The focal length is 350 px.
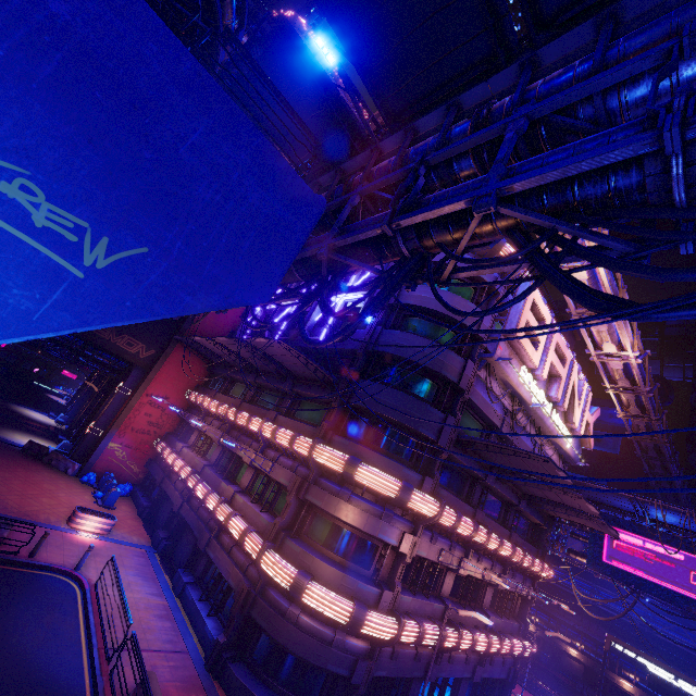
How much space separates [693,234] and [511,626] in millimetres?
26264

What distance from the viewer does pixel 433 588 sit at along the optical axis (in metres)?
17.5

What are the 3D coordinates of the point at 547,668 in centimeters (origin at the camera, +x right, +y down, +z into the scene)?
(2306, 3701, 4022)

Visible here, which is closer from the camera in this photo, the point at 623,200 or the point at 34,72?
the point at 34,72

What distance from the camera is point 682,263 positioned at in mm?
66875

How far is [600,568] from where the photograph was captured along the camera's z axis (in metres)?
26.2

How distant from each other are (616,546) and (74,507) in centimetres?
3738

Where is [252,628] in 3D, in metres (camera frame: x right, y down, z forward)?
(-3.83, 11.26, 13.99)

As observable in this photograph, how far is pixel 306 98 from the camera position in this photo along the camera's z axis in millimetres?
12031

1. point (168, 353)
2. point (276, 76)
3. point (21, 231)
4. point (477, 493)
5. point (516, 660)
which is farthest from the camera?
point (168, 353)

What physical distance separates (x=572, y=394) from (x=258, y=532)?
68.4 feet

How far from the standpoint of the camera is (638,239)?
602cm

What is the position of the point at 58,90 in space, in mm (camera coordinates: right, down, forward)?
(-3992, -3542, 4793)

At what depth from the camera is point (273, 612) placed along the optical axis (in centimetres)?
1345

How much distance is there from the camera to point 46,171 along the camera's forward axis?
15.5 ft

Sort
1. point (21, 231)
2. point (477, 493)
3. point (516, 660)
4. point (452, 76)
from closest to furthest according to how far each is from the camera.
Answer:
point (21, 231)
point (452, 76)
point (477, 493)
point (516, 660)

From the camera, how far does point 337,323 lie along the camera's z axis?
21.8 meters

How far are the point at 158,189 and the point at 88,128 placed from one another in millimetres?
1089

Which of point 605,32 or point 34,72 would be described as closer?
point 34,72

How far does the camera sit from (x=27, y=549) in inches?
600

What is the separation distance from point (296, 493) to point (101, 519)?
12627mm

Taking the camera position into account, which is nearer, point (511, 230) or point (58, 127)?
point (58, 127)

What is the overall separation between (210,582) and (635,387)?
103ft
